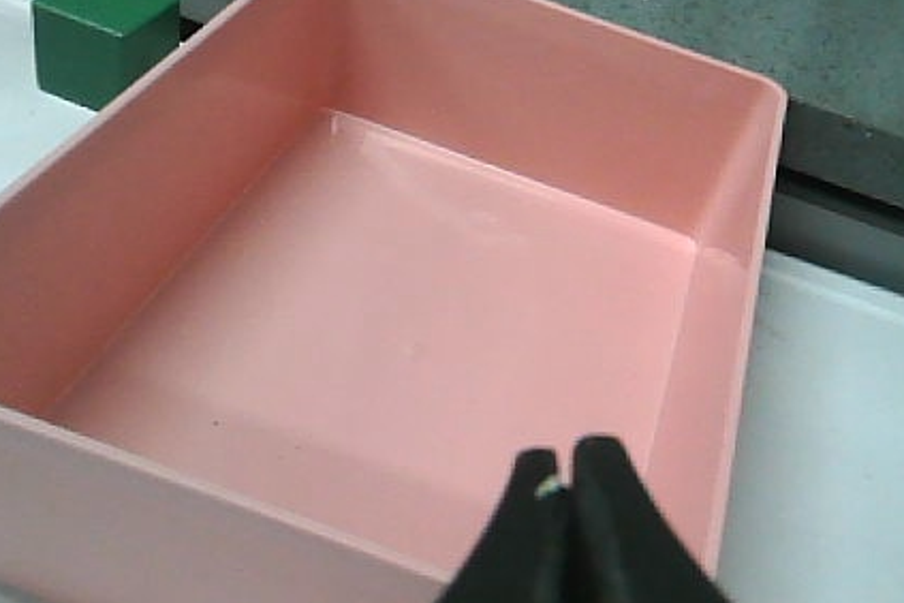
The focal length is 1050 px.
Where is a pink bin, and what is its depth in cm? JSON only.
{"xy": [424, 223], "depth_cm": 51.7}
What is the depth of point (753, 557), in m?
0.422
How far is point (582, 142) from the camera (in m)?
0.545
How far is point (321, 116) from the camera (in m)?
0.555
